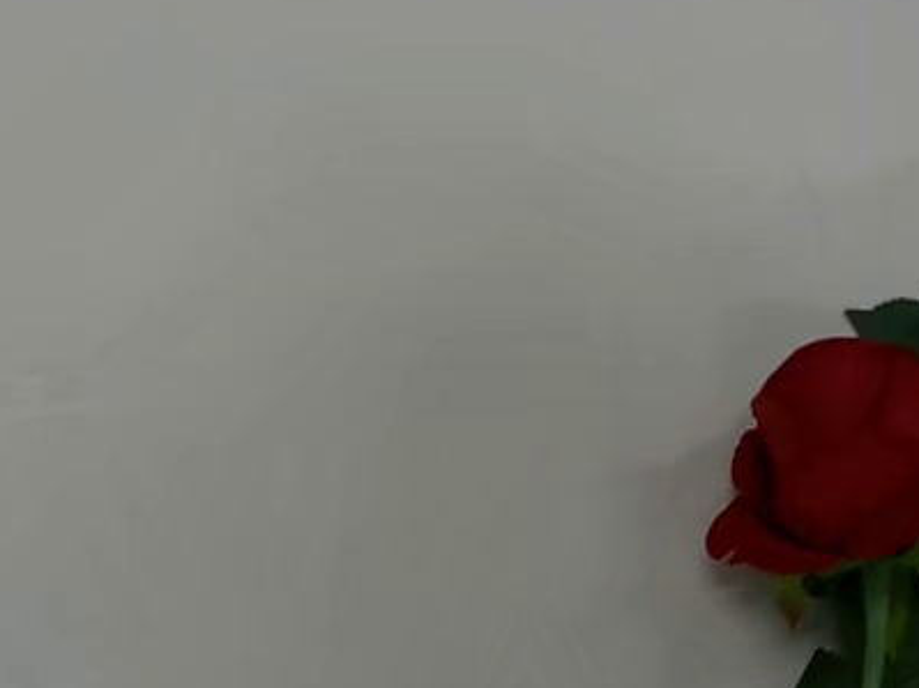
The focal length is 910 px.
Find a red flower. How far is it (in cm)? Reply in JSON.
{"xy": [834, 452], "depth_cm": 25.3}
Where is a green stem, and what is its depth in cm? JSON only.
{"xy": [876, 585], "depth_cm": 27.0}
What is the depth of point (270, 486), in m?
0.273
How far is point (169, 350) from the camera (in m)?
0.278
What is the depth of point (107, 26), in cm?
30.5
